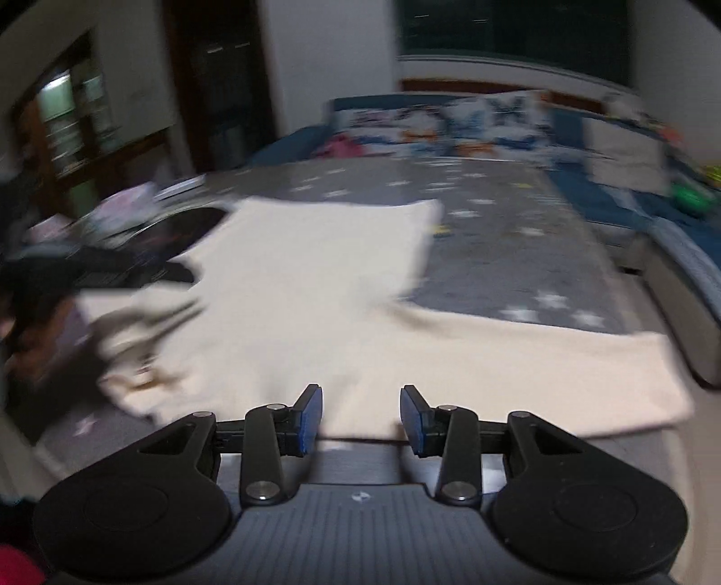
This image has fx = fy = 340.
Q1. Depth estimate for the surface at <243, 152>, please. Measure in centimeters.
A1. 318.7cm

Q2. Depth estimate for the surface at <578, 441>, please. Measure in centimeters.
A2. 6.6cm

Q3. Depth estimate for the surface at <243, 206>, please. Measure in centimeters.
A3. 45.2cm

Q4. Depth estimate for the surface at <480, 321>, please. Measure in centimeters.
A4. 21.1cm

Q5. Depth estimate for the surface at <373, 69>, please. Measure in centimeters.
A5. 163.3cm

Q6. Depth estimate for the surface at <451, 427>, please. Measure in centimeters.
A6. 8.4cm

